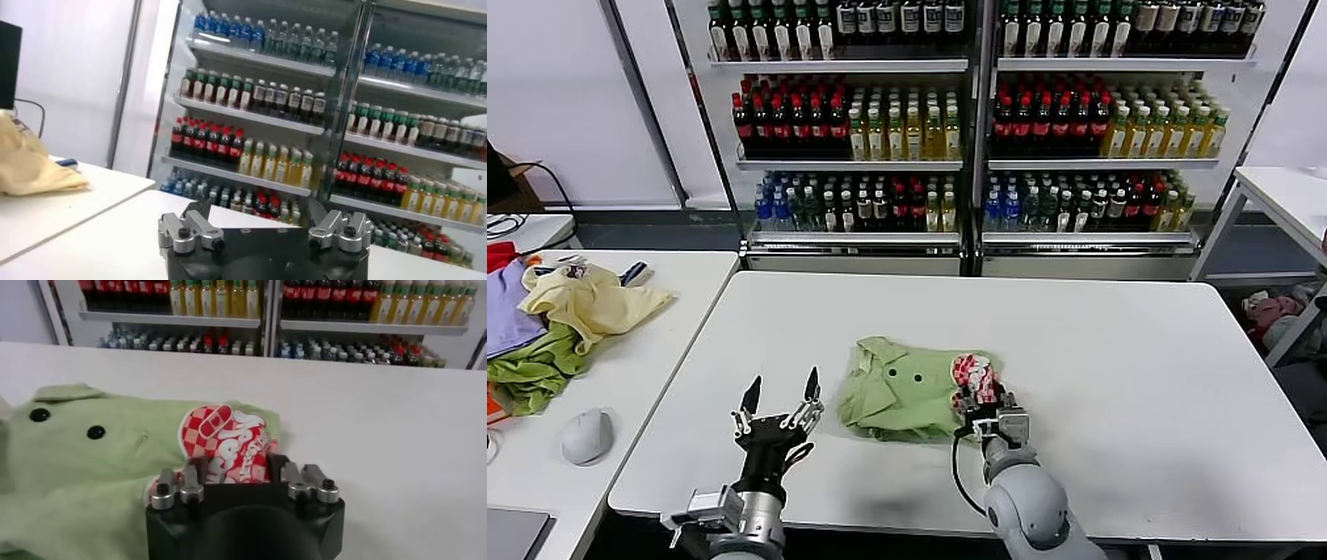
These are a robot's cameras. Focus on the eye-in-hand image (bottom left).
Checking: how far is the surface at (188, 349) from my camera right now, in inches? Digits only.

49.4

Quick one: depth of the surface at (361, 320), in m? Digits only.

1.081

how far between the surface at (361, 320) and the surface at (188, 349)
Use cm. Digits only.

81.6

